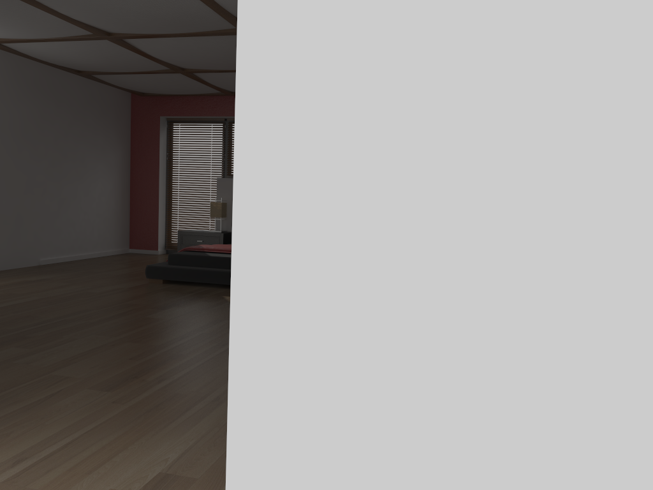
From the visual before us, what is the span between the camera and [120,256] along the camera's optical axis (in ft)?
27.3

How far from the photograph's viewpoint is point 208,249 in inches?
246

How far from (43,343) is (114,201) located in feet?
17.3

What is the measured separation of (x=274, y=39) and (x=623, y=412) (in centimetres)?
122

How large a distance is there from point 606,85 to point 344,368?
0.90 m

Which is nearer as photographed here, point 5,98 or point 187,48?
point 187,48

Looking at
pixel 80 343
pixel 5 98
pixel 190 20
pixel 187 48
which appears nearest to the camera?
pixel 80 343

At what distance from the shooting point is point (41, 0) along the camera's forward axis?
4319mm

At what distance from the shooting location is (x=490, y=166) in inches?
52.0

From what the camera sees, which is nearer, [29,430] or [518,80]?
[518,80]

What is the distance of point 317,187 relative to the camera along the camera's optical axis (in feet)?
4.68

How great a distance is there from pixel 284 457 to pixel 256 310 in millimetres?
398

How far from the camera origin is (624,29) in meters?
1.23

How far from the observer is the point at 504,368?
1344 mm

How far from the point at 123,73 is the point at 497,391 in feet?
21.7

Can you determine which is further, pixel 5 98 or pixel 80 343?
pixel 5 98

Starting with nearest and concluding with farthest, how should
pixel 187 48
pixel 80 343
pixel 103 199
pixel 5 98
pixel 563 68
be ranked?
pixel 563 68 < pixel 80 343 < pixel 187 48 < pixel 5 98 < pixel 103 199

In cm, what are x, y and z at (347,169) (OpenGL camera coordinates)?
(5, 19, -140)

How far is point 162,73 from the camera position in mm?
6700

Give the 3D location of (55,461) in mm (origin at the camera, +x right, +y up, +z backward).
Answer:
(-937, -747, -1953)

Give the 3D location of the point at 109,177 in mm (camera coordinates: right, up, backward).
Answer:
(-3161, 989, -8234)

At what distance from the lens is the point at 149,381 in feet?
9.27

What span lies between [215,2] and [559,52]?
11.5ft
